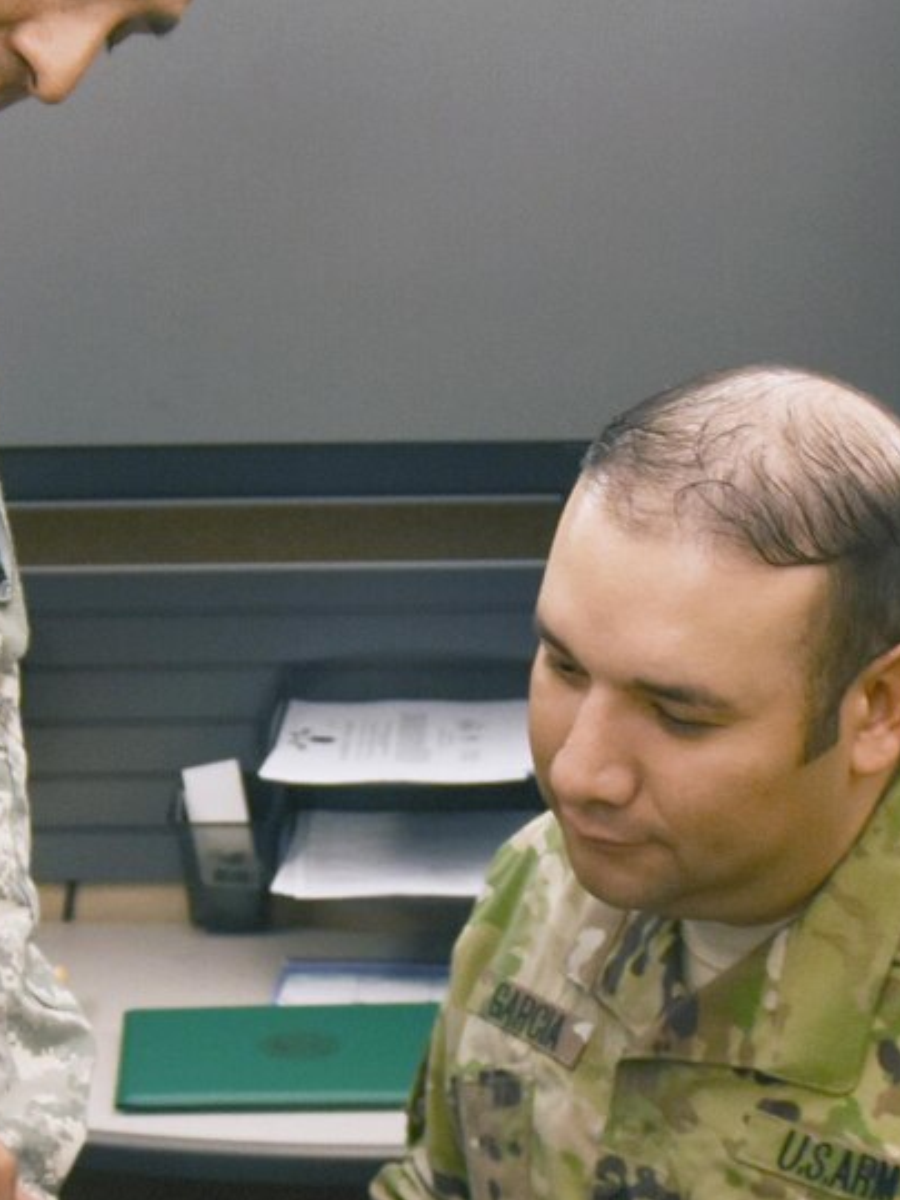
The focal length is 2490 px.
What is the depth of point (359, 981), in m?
1.875
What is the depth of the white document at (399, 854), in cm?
190.5
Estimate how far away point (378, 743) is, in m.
1.933
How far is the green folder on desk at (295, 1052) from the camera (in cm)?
169.9
